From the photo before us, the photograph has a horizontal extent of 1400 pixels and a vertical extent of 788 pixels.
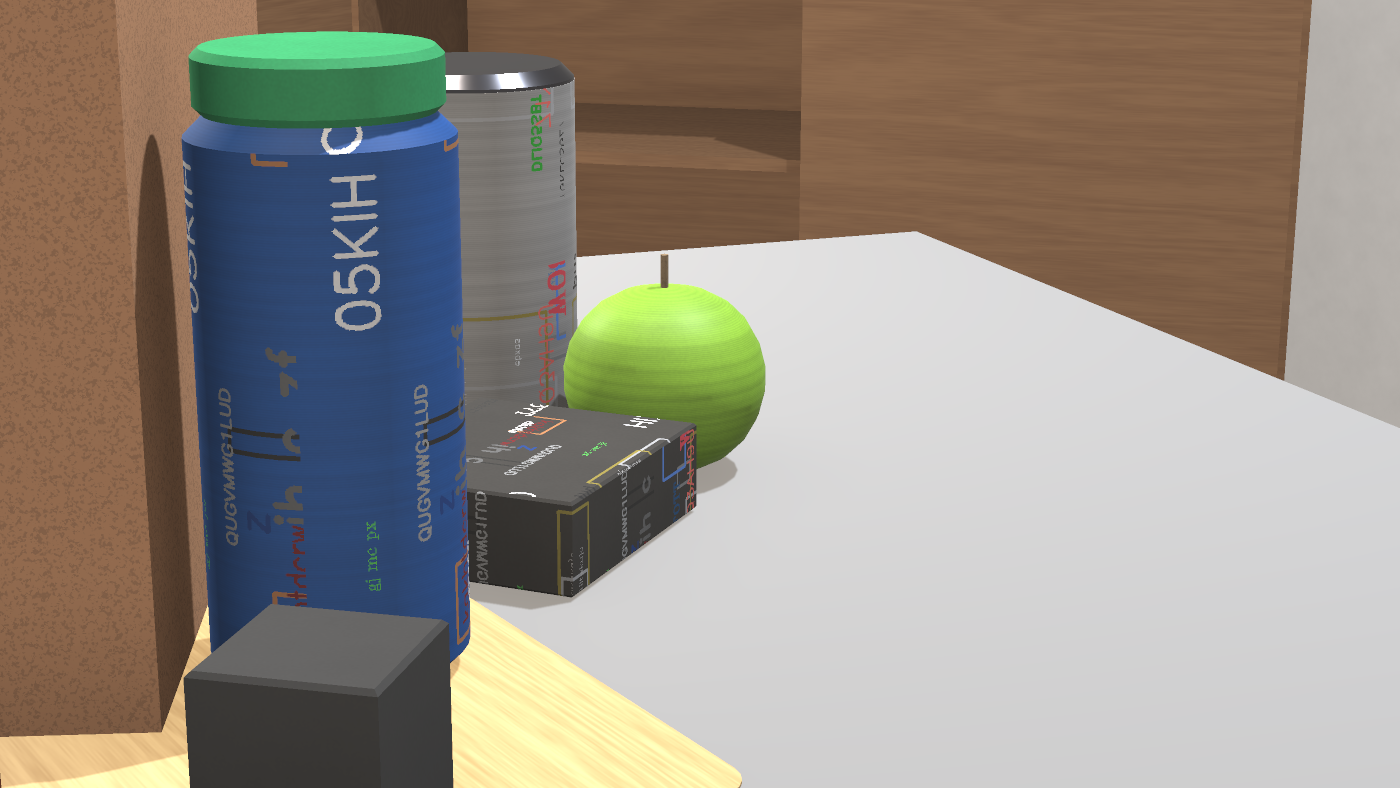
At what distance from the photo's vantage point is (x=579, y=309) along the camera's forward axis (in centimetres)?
92.2

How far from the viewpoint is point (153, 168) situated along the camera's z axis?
0.517 m

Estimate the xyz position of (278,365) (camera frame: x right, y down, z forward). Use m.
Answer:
(-0.093, -0.006, 0.504)

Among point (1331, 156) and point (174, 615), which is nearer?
point (174, 615)

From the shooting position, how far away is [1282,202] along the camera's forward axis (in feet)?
5.715

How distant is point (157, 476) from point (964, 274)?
533mm

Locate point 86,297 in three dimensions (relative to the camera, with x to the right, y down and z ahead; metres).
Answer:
(-0.131, -0.021, 0.487)

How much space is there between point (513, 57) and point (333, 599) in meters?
0.258

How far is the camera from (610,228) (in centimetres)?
217.6

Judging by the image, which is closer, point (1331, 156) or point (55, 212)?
point (55, 212)

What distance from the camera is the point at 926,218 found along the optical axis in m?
1.811

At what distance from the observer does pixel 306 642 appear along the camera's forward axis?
1.505 ft

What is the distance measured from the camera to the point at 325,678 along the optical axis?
0.441 m

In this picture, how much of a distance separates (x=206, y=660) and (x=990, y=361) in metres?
0.448

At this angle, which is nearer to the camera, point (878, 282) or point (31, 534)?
point (31, 534)

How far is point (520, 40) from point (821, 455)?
1.480 meters

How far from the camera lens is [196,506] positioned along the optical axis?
0.576 metres
